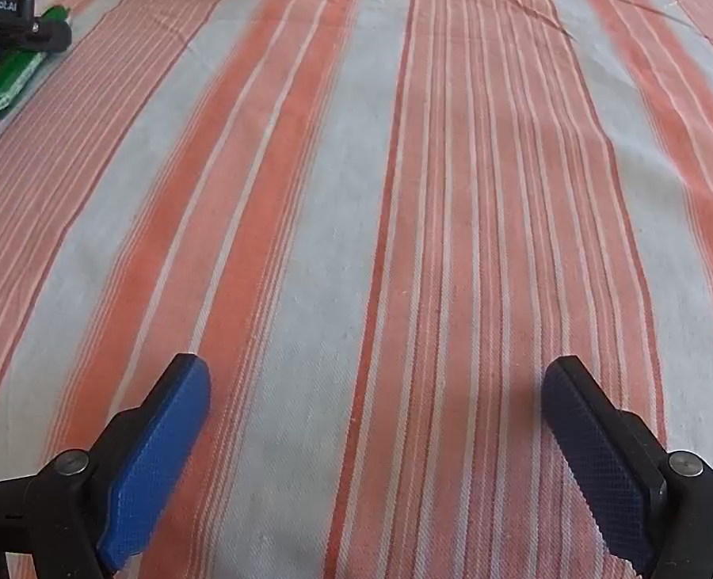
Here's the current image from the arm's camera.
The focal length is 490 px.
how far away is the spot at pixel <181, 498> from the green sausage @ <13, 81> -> Measured point to point, the green sausage @ <13, 81> and the spot at pixel <181, 498> are 0.225 metres apart.
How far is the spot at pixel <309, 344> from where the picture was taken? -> The spot at pixel <309, 344> sits 0.128 metres from the camera.
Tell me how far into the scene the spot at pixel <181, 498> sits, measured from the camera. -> The spot at pixel <181, 498> sits 0.107 metres from the camera.
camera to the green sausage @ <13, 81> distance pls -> Looking through the camera, the green sausage @ <13, 81> is about 0.192 metres away.
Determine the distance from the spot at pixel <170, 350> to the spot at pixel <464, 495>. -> The spot at pixel <464, 495> lies at a distance from the spot at pixel <170, 350> of about 0.085 metres.
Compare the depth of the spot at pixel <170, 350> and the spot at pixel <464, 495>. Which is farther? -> Checking the spot at pixel <170, 350> against the spot at pixel <464, 495>, the farther from the camera turns out to be the spot at pixel <170, 350>.
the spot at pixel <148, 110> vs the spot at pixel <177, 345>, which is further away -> Out of the spot at pixel <148, 110> and the spot at pixel <177, 345>, the one further from the camera is the spot at pixel <148, 110>.
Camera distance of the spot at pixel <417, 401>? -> From where the picture was taken, the spot at pixel <417, 401> is about 0.119 metres away.
